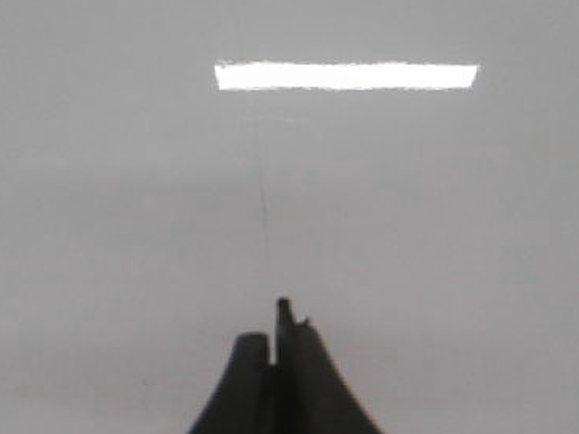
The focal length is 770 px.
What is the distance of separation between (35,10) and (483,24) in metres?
0.179

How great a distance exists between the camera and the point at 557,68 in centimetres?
31.1

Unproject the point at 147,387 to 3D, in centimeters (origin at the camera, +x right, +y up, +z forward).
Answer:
(-5.9, -7.0, 32.5)

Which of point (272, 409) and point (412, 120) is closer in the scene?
point (272, 409)

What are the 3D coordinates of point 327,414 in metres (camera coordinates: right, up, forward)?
(0.004, -0.022, 0.089)

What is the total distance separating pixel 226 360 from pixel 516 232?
0.129 m

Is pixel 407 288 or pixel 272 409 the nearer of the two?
pixel 272 409

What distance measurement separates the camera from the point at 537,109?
313 mm

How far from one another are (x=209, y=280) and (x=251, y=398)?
0.229 m

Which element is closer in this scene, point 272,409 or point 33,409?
point 272,409

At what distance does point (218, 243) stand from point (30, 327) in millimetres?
85

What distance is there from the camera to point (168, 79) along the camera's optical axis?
31.1 cm

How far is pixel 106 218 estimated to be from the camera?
31.7 cm

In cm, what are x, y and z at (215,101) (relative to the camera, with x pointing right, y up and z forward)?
(-3.0, 4.7, 31.2)

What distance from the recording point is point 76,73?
31.0cm

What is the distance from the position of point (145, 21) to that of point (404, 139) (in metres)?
0.115

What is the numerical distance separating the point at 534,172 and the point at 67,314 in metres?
0.199

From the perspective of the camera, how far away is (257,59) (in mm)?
310

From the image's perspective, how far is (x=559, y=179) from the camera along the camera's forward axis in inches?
12.44

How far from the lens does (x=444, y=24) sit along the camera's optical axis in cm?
30.9

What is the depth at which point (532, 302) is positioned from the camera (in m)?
0.321
